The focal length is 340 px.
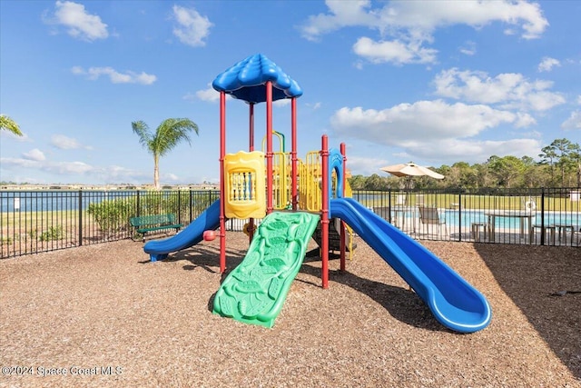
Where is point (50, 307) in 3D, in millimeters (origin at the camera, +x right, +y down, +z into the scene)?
(-3906, 1846, 5609)

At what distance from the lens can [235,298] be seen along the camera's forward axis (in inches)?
206

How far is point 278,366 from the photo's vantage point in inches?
145

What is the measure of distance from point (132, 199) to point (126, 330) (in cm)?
1206

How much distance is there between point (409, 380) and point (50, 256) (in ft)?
32.6

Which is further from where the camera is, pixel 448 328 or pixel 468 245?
pixel 468 245

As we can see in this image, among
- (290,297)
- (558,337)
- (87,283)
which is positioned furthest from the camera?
(87,283)

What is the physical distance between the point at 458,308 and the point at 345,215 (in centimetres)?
245

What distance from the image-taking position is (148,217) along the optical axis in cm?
1202

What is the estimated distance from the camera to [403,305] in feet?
18.3

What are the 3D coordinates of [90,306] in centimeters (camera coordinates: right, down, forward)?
(-327, 184, 562)

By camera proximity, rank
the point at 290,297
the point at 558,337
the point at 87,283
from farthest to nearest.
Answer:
the point at 87,283 → the point at 290,297 → the point at 558,337

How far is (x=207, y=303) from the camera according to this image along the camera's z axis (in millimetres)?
5723

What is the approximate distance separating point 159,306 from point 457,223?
16065 mm

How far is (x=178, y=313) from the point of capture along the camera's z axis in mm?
5273

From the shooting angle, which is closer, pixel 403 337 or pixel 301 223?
pixel 403 337

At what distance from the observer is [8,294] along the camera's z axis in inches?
250

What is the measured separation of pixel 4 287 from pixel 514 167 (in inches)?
2435

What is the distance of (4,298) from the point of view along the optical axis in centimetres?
614

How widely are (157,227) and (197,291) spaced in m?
6.20

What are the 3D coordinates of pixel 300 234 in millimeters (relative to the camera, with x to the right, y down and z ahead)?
(169, 723, 6105)

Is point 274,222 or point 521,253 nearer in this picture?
point 274,222

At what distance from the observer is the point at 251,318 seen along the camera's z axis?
190 inches
